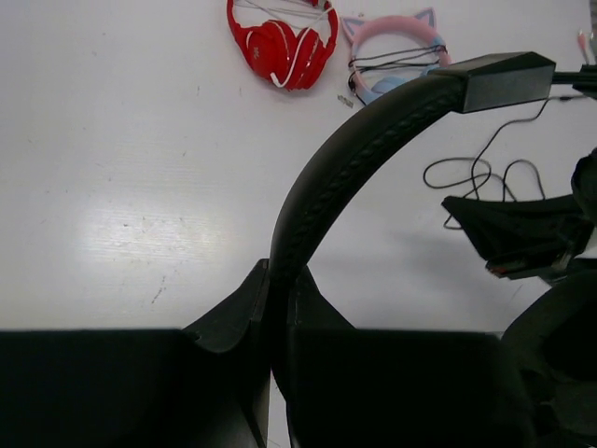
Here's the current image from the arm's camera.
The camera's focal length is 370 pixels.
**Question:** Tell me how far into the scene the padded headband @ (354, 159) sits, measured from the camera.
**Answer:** 0.094 m

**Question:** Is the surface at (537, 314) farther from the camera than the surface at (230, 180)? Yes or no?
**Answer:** No

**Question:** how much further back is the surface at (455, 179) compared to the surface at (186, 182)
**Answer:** 0.106 m

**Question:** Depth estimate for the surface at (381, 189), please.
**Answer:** 0.609 m

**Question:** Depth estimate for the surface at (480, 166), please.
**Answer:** 0.659 m

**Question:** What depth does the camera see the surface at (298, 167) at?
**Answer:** 0.580 m

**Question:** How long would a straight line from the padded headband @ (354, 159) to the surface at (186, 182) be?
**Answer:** 0.482 m

